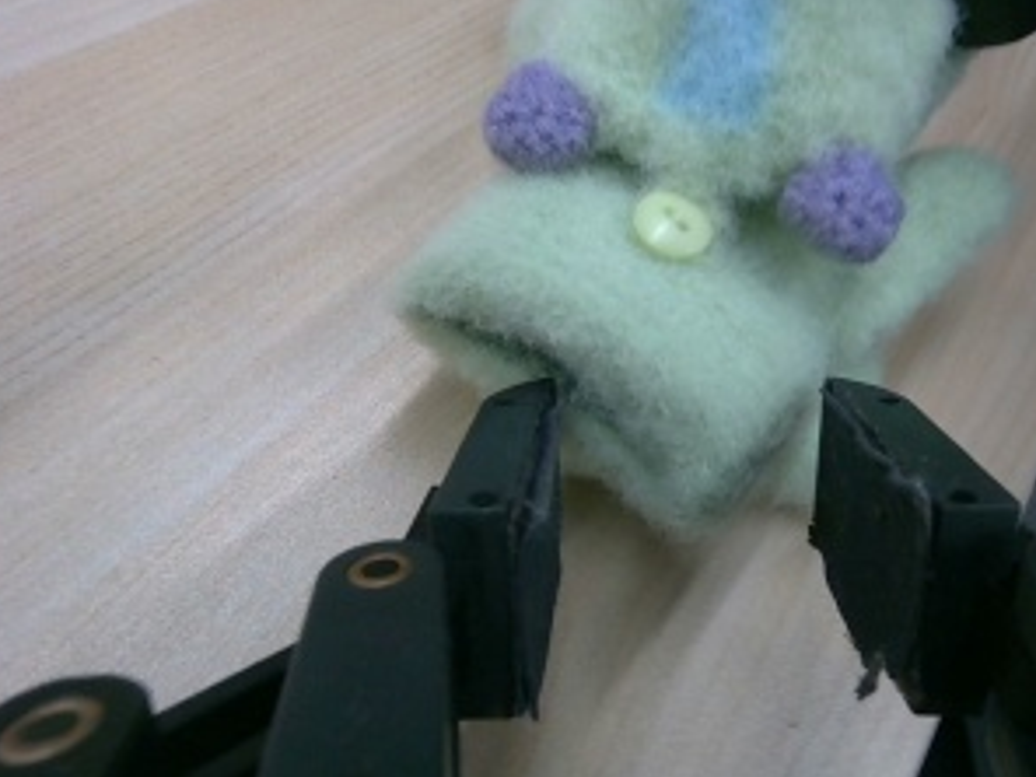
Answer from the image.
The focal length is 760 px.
I'd like to know the distance between the soft toy at x=719, y=232 and the small purple tuft at x=537, y=117.
About 2.9 centimetres.
Would you mind estimating how wide the small purple tuft at x=537, y=117 is?
Maybe 1.5 centimetres.
